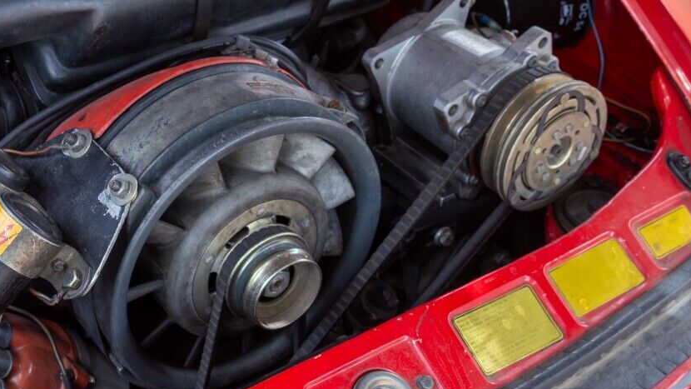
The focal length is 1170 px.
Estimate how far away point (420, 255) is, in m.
1.272
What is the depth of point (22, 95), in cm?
115.4
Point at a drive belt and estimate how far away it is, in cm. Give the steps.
Pixel: (422, 201)
Endpoints: (294, 361), (534, 66)
Size in the image = sqrt((534 - 294)**2 + (361 - 66)**2) = 380 px
Real size ~ 36.8 cm
Distance from the camera = focal length * real size / size in the image = 1170 * 36.8 / 380 = 113.3 cm
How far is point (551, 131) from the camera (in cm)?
113.8
